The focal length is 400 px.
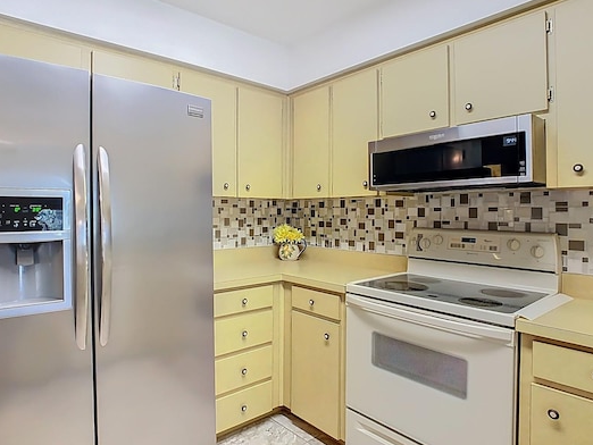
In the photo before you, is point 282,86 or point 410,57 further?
point 282,86

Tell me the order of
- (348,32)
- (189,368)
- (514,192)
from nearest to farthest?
(189,368)
(514,192)
(348,32)

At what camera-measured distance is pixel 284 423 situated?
2.28 meters

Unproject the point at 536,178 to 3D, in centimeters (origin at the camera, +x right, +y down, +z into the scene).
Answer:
(91, -17, 158)

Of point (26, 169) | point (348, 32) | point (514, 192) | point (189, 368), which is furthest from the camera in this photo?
point (348, 32)

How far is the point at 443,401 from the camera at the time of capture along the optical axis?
1583 millimetres

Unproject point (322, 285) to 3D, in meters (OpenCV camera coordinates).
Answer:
(0.13, 0.32, 2.05)

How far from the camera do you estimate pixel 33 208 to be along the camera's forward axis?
3.95 feet

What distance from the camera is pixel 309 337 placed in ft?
7.03

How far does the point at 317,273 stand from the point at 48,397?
1.42 m

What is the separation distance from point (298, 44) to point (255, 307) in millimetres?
1710

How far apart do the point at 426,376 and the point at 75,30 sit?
85.1 inches

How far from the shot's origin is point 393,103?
6.97 feet

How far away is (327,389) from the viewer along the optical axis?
2.06 m

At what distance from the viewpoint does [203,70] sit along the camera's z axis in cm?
227

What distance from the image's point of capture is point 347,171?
2377 mm

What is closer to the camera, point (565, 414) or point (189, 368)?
point (565, 414)

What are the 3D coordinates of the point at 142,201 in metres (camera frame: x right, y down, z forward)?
(-0.58, -0.08, 1.47)

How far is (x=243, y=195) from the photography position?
2.50 m

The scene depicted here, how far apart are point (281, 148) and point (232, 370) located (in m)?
1.45

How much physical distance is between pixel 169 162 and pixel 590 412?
5.34 ft

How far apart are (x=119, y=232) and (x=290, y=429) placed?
1510 millimetres
